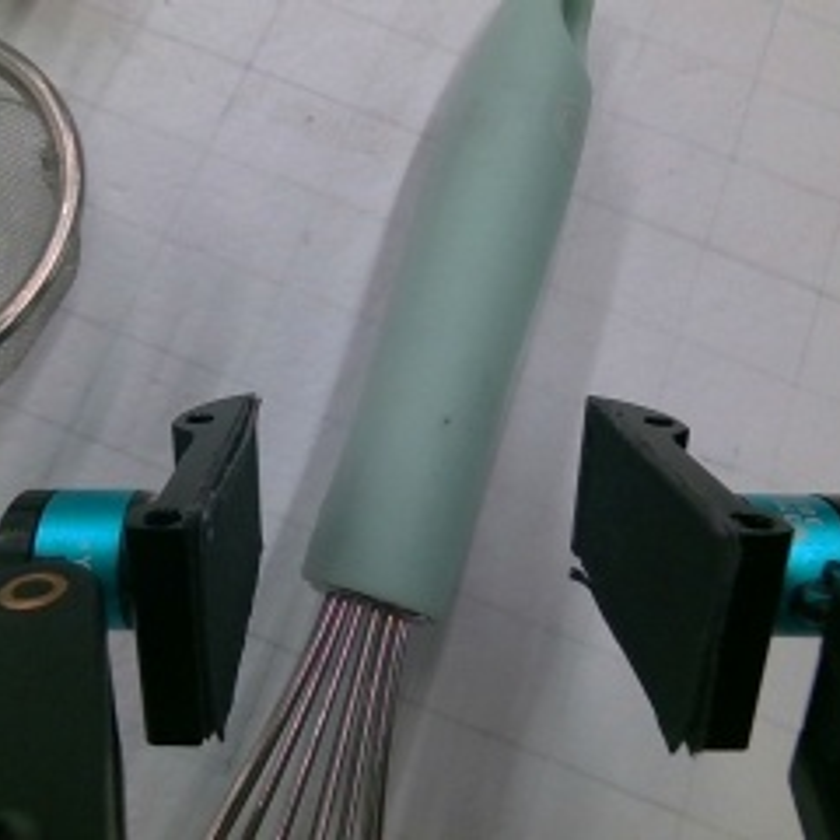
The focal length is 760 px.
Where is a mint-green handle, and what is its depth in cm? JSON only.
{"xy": [390, 540], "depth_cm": 11.0}
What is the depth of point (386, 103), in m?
0.15
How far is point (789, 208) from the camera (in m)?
0.15
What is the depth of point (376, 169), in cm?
14.7
